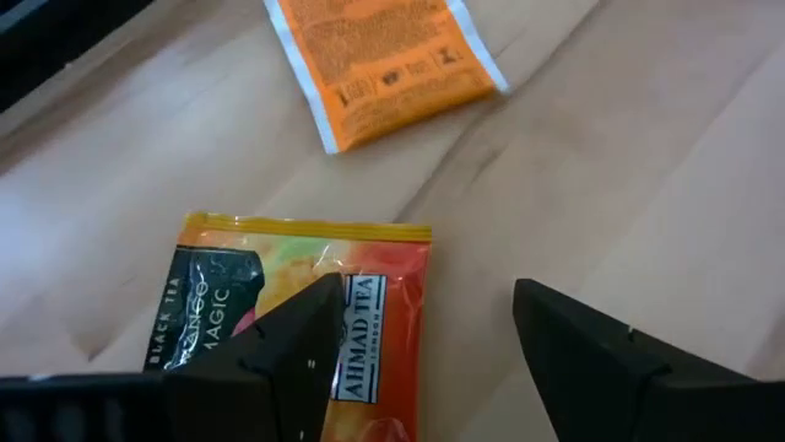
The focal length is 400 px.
Does a push to the left in the image carry the dark label at [225, 290] away from or toward the bright orange sachet at [386, 62]?

away from

A gripper heading camera-right to come level with the dark label at [225, 290] halts here. Which error is this, overshot or stopped short?

overshot

